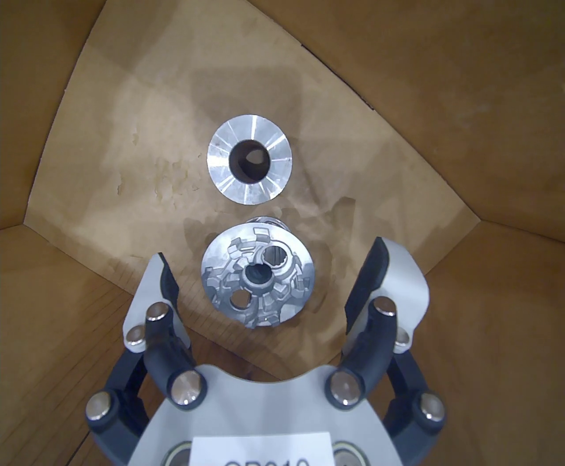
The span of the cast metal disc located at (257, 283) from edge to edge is 2.1 inches.
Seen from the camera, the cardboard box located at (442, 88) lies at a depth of 2.9 inches.
